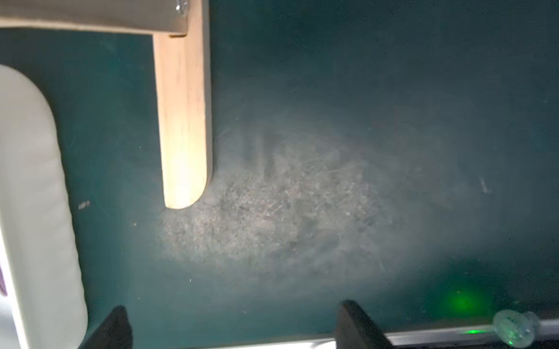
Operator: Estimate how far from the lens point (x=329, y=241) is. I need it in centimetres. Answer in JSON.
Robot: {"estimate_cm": 21.4}
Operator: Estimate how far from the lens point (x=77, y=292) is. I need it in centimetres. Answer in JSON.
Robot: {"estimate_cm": 23.2}
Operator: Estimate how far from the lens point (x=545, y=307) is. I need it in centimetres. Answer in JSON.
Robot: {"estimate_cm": 21.3}
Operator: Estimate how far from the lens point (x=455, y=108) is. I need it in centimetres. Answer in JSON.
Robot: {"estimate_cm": 18.2}
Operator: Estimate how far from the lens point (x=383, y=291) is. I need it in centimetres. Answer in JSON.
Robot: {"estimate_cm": 22.1}
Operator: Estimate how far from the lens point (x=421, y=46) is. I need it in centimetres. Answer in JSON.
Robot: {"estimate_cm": 17.3}
